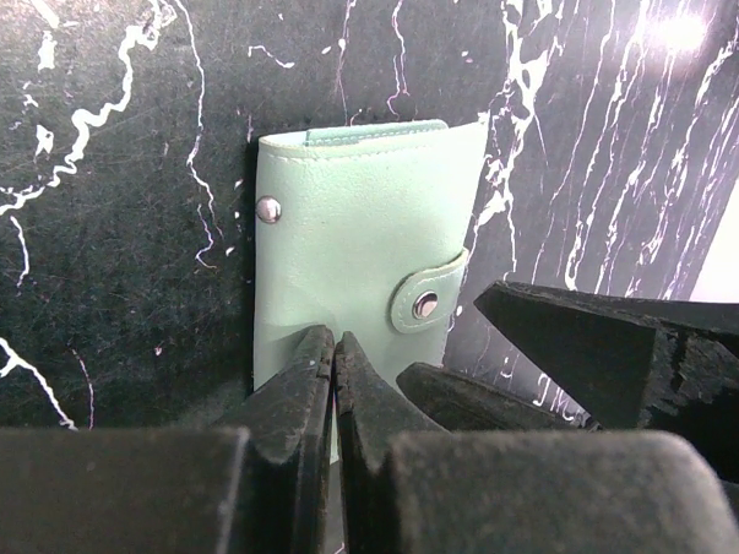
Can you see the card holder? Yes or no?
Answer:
Yes.
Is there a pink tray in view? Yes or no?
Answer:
No.
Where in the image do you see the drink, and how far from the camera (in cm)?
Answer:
Drink not visible.
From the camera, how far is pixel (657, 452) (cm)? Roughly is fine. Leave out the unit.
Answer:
3
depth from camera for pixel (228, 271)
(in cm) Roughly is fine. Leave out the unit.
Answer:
13
